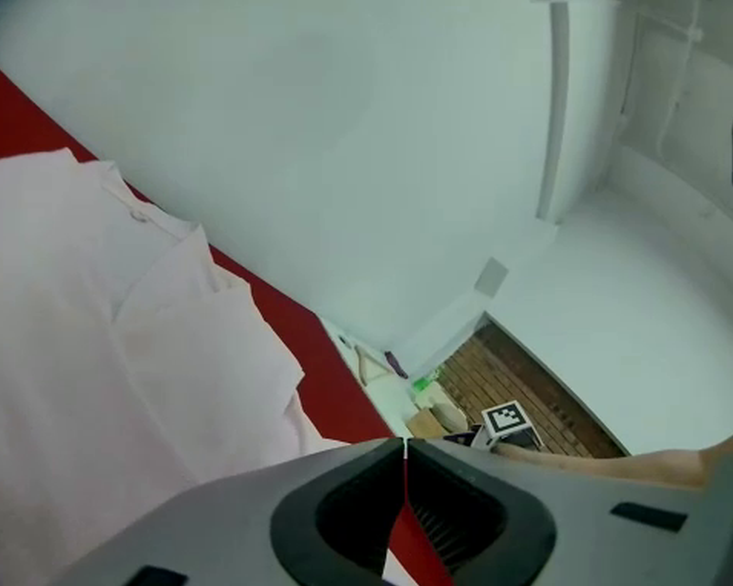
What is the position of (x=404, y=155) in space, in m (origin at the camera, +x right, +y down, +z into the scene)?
(0.095, -0.390, 0.613)

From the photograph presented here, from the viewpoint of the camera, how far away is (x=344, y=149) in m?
0.527

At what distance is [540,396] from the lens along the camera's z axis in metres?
1.047

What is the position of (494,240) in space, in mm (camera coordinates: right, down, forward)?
(700, -314, 1168)

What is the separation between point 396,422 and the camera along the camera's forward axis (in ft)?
1.810

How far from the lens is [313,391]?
37.7 centimetres

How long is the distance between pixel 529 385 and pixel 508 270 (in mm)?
718

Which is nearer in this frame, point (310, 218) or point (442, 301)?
point (310, 218)

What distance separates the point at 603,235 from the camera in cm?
113.5

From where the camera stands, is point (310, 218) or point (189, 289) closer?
point (189, 289)

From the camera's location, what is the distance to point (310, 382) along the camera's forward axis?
1.297 feet

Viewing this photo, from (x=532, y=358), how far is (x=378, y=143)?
1.411 meters

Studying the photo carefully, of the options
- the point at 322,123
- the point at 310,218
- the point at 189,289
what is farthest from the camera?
the point at 310,218

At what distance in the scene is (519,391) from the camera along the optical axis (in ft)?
3.674

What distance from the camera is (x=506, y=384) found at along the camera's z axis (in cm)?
117.7

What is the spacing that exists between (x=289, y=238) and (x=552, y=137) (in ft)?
4.130

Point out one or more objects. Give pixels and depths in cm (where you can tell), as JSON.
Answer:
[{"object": "garment", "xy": [60, 352]}, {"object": "white wall", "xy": [364, 123], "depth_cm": 50.7}]

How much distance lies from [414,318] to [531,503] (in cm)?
119.7
